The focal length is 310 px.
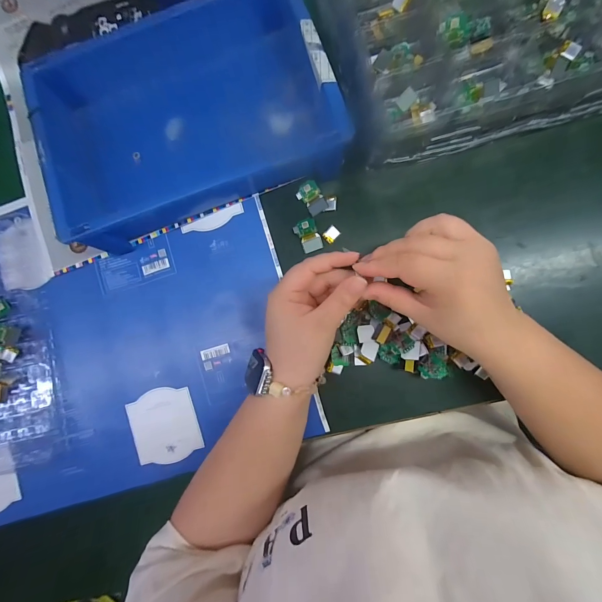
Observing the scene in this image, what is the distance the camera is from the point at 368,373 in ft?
1.20

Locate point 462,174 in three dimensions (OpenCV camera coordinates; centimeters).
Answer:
(18.0, -14.1, 34.5)

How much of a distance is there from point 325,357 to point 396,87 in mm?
279

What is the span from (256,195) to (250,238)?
0.168ft

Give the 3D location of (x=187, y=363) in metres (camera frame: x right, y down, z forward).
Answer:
(-0.132, 0.073, 0.359)

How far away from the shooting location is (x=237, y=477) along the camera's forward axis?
0.932 ft

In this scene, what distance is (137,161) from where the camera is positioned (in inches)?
14.36

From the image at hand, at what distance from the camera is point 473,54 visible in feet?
1.01

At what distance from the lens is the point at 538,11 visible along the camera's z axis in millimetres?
303

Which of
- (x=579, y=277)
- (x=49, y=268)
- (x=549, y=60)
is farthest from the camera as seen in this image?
(x=49, y=268)

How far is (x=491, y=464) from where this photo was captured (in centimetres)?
24.5

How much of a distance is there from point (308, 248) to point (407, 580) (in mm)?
286

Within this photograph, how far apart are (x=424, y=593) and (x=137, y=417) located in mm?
315

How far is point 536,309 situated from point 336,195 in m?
0.25

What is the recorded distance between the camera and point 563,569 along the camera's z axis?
168 mm

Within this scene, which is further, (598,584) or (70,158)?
(70,158)

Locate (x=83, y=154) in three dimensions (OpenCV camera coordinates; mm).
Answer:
(-238, -160, 340)

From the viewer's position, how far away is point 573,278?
0.33 m

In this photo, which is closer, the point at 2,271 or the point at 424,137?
the point at 424,137

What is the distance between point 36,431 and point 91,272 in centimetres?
19.3

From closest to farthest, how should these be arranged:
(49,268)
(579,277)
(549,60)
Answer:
(549,60) < (579,277) < (49,268)

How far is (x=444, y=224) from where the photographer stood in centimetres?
24.2

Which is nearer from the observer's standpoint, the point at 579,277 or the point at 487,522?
the point at 487,522
